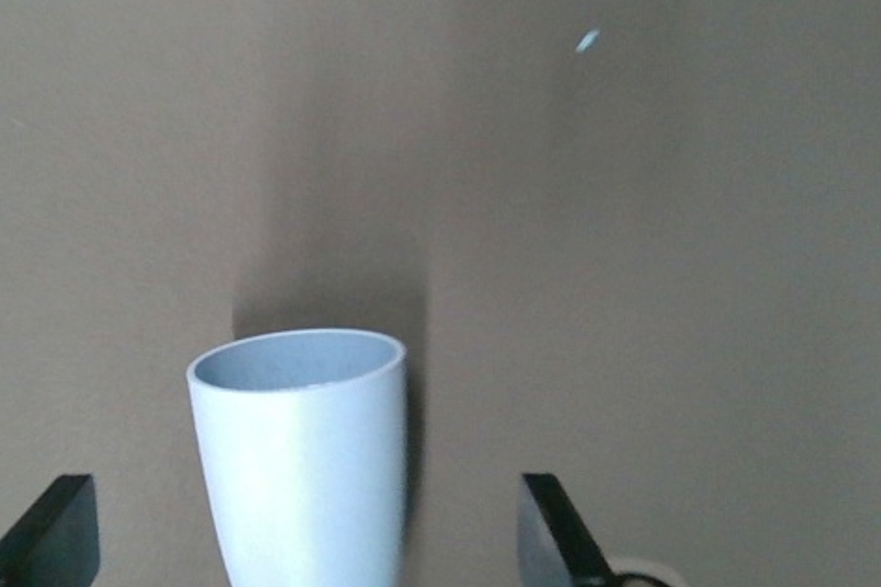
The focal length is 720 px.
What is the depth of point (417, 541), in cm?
30.1
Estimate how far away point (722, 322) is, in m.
0.306
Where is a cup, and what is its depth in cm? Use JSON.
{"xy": [298, 511], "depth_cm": 23.8}
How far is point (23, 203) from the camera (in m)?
0.293
